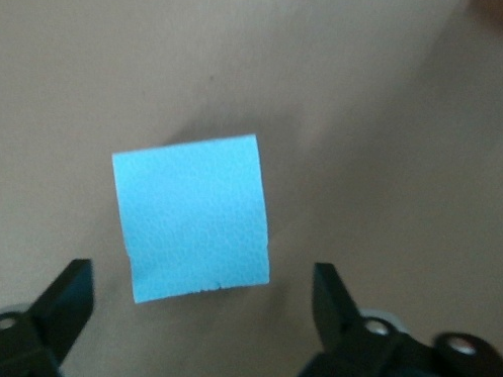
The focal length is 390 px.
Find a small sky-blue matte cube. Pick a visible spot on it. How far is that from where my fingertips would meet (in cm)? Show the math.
Where the fingertips would meet: at (203, 286), depth ≈ 16.4 cm
Small sky-blue matte cube: at (191, 202), depth ≈ 16.6 cm
Forward = object depth - fingertip depth = 16.6 - 16.4 = 0.2 cm
Right of the fingertips ≈ -0.5 cm
Down from the fingertips ≈ -3.5 cm
Total distance = √(forward² + right² + down²) = √(0.2² + (-0.5)² + (-3.5)²) = 3.5 cm
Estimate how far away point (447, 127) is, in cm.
22.2
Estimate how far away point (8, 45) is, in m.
0.214
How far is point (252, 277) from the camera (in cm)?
16.8
